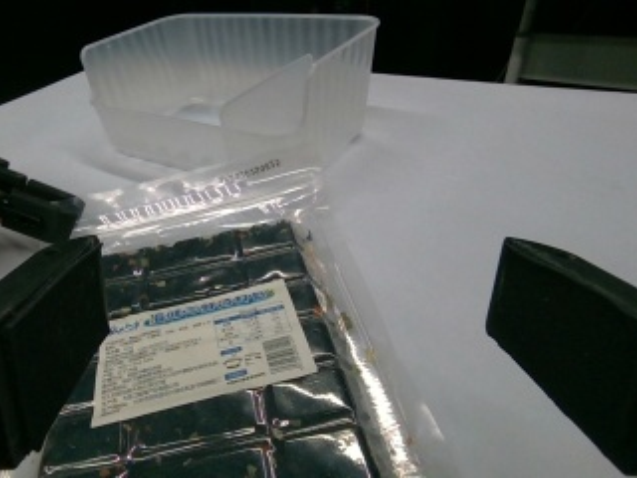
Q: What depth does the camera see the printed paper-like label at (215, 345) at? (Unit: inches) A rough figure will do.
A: ~8 in
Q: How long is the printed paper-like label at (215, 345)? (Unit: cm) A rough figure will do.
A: ~9 cm
